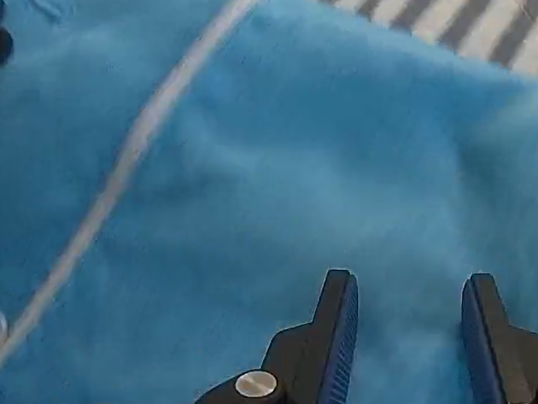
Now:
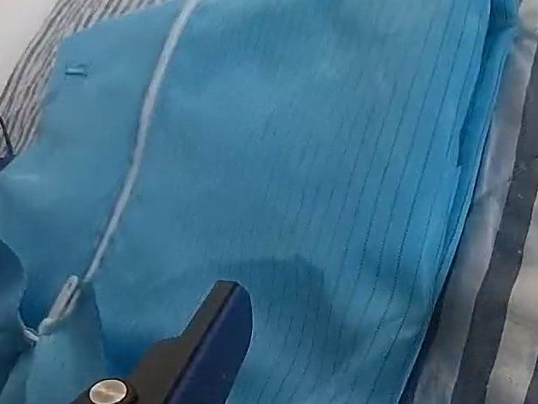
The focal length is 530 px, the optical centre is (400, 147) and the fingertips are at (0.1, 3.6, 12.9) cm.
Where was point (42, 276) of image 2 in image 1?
out of view
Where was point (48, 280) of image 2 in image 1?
out of view
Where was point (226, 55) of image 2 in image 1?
[287, 108]
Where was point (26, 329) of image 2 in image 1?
out of view
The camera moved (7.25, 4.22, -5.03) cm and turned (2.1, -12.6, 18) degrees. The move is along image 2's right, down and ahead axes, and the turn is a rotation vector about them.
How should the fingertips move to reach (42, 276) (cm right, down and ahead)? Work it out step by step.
Same point in image 1: out of view, so can't triangulate
Depth ≈ 23.2 cm
Right of the camera ≈ -19.3 cm
Down from the camera ≈ 6.9 cm
Offset = (right, down, depth) - fingertips = (-19.3, 6.9, 23.2) - (0.1, 3.6, 12.9) = (-19.4, 3.3, 10.3) cm
Would the fingertips close on that exact spot? no
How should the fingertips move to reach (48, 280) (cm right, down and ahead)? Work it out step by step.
Same point in image 1: out of view, so can't triangulate
Depth ≈ 23.1 cm
Right of the camera ≈ -18.8 cm
Down from the camera ≈ 7.1 cm
Offset = (right, down, depth) - fingertips = (-18.8, 7.1, 23.1) - (0.1, 3.6, 12.9) = (-18.9, 3.5, 10.2) cm
Would the fingertips close on that exact spot? no
